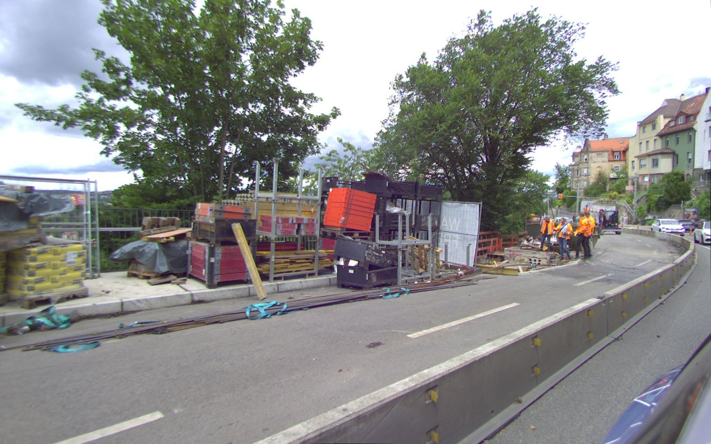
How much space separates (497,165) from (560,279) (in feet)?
42.9

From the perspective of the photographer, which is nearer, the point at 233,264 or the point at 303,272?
the point at 233,264

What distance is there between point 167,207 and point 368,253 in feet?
17.9

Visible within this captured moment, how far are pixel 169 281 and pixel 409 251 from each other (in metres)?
6.08

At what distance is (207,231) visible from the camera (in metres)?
7.00

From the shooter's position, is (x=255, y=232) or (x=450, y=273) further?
(x=450, y=273)

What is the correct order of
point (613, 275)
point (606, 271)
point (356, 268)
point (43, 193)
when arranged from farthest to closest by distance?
1. point (606, 271)
2. point (613, 275)
3. point (356, 268)
4. point (43, 193)

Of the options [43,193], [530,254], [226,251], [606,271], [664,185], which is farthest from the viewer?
[664,185]

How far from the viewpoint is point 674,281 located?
7.95m

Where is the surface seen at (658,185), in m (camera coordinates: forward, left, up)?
(65.30, -54.63, 5.57)

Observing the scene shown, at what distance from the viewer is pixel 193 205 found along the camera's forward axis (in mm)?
10124

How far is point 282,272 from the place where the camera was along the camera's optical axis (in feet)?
25.1

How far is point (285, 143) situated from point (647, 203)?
73.6m

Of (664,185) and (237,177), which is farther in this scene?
(664,185)

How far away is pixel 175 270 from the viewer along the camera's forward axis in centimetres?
734

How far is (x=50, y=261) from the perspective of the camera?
209 inches

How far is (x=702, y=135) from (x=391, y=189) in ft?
248

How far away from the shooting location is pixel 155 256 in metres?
6.94

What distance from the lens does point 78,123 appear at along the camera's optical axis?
10.3 m

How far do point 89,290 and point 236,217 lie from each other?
8.60 ft

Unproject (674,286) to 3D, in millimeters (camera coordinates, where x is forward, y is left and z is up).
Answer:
(7956, -7001, -1442)

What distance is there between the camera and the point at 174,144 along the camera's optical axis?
9.98m

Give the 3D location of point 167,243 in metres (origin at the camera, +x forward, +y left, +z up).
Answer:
(7.23, 3.59, -0.49)
